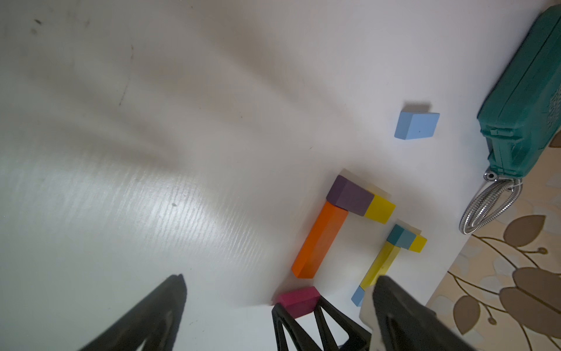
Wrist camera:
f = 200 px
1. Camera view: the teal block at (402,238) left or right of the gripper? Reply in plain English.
I'm going with right.
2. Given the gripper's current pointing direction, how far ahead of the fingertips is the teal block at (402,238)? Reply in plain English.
It's 17.9 cm.
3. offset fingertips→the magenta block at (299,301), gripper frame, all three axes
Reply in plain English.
That's 2.3 cm right, 14.4 cm down and 8.2 cm forward.
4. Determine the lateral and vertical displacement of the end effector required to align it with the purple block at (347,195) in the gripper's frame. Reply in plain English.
Aligning the claw with the purple block at (347,195) in the gripper frame takes 7.4 cm right and 2.6 cm down.
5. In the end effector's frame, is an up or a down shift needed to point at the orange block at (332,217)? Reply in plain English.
For pointing at the orange block at (332,217), the required vertical shift in the gripper's frame is down.
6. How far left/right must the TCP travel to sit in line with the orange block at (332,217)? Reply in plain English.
5.7 cm right or so.
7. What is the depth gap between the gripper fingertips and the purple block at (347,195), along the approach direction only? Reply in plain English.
Looks like 11.8 cm.
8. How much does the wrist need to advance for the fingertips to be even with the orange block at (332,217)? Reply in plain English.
10.9 cm in the pointing direction.
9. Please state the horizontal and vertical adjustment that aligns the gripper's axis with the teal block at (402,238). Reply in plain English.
The alignment correction needed for the teal block at (402,238) in the end effector's frame is 19.9 cm right and 14.2 cm down.
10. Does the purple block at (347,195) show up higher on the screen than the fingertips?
Yes.
